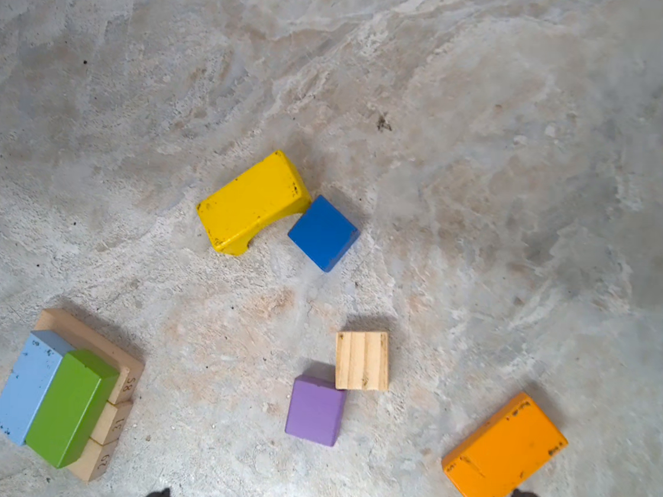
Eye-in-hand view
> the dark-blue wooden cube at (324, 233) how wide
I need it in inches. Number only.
1.3
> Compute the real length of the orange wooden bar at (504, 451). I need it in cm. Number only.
5.8
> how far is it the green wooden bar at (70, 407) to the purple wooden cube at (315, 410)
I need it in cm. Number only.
14.8
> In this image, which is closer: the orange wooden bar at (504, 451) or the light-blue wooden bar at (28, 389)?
orange wooden bar
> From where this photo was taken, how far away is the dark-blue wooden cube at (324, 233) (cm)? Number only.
22.6
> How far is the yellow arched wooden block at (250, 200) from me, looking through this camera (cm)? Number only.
22.1
